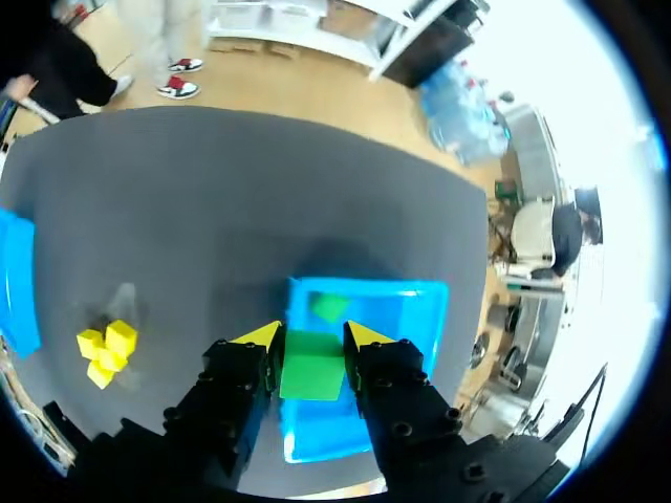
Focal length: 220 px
(1) Where along the depth axis is the point at (470, 194), counting from the camera, in centimetres? A rough figure will do.
Solution: ~33 centimeters
(2) Where along the depth axis is the bin located at (408, 305), counting from the camera, in centimetres? A rough figure will do.
Solution: ~27 centimeters
(3) Where along the depth axis is the point at (295, 228), counting from the camera, in centimetres? A rough figure will do.
Solution: ~24 centimeters
(4) Where along the depth axis is the point at (187, 154), counting from the camera, in centimetres? A rough figure will do.
Solution: ~20 centimeters
(5) Where along the depth axis is the point at (161, 378), counting from the camera, in centimetres? A rough figure will do.
Solution: ~18 centimeters
